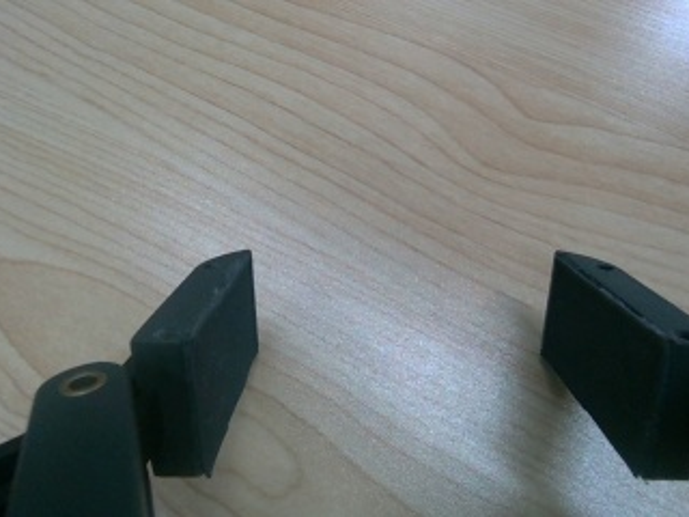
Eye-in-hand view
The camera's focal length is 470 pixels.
Measured from the camera, the spot at [524, 462] is 9.4 cm away.
The camera sees the spot at [403, 201] at a depth of 12.6 cm.
The estimated distance from the spot at [524, 462] to the spot at [621, 182] is 8.2 cm.
Along the camera's viewing axis, the spot at [554, 365] is 10.0 cm out.
The spot at [571, 48] and the spot at [349, 474] are 15.1 cm apart.
Given the spot at [571, 48] and the spot at [388, 395], the farther one from the lens is the spot at [571, 48].
The spot at [621, 182] lies at roughly 12.7 cm from the camera.
